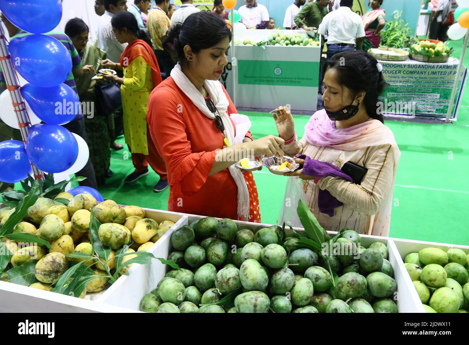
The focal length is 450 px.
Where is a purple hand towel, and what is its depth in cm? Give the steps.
Position in the image: (323, 172)
Opposite edges: (305, 154), (333, 214)
Apparent size = √((333 - 305)² + (214 - 154)²) = 66 px
True size ≈ 23.2 cm
Distance from the camera = focal length × true size / apparent size = 450 × 23.2 / 66 = 158.2 cm
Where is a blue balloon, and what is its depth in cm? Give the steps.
Position in the image: (41, 59)
Opposite edges: (9, 43), (69, 75)
Apparent size = √((69 - 9)² + (75 - 43)²) = 68 px
True size ≈ 26.1 cm
Distance from the camera = focal length × true size / apparent size = 450 × 26.1 / 68 = 172.7 cm
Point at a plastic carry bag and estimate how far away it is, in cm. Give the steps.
Position in the image: (292, 202)
Opposite edges: (287, 227), (296, 177)
Apparent size = √((296 - 287)² + (227 - 177)²) = 51 px
True size ≈ 21.5 cm
Distance from the camera = focal length × true size / apparent size = 450 × 21.5 / 51 = 189.7 cm
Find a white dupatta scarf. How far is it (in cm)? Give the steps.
Position in the image: (226, 120)
Opposite edges: (178, 62), (248, 218)
Apparent size = √((248 - 178)² + (218 - 62)²) = 171 px
True size ≈ 65.0 cm
Distance from the camera = focal length × true size / apparent size = 450 × 65.0 / 171 = 171.1 cm
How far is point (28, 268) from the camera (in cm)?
129.2
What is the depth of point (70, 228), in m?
1.409
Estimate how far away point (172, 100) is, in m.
1.524
